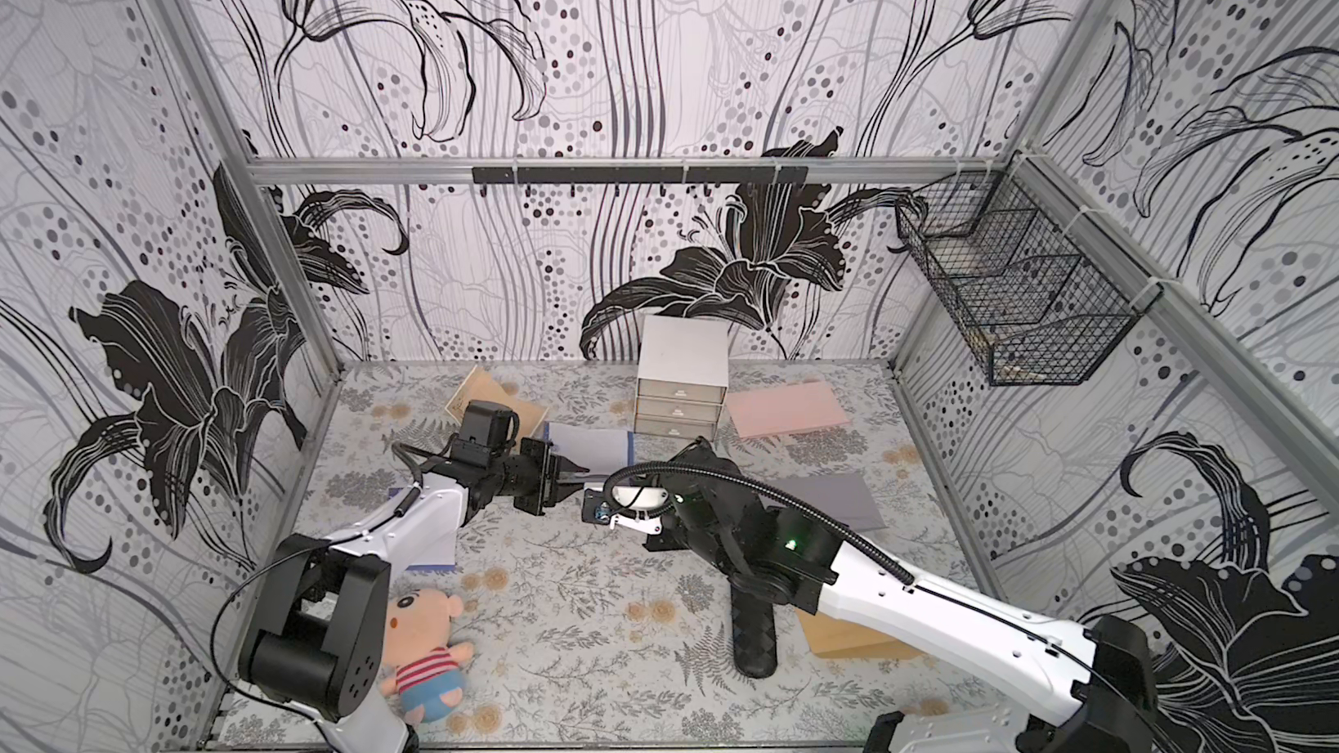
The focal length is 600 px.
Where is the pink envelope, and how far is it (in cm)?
(788, 407), 116.1 cm
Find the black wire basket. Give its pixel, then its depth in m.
(1019, 269), 0.912 m
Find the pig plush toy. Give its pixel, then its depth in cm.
(425, 681), 78.2 cm
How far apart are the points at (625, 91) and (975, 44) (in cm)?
48.3
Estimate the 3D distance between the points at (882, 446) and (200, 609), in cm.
115.0
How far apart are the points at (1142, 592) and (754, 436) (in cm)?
56.2
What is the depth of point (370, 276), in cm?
110.7
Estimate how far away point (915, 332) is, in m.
1.187
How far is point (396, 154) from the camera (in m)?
0.930
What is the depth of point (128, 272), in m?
0.716
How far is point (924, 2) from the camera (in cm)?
78.3
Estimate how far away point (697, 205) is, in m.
1.011
